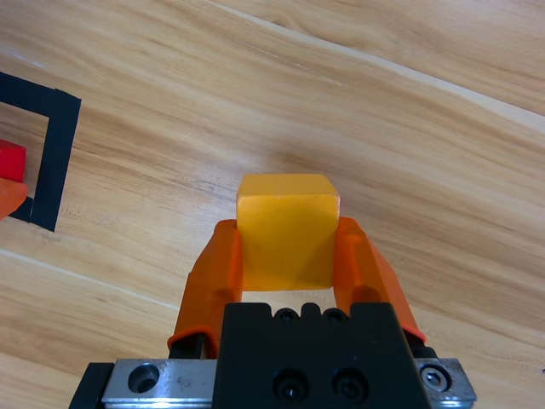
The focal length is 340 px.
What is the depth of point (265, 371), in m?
0.07
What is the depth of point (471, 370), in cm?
26.4
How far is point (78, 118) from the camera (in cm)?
23.5
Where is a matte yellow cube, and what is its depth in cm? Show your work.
Pixel: (286, 212)
Opposite edges: (239, 232), (335, 232)
Apparent span = 335 - 239 = 96 px
True span ≈ 3.8 cm
Distance from the camera = focal length · true span / apparent span = 340 · 3.8 / 96 = 13.5 cm
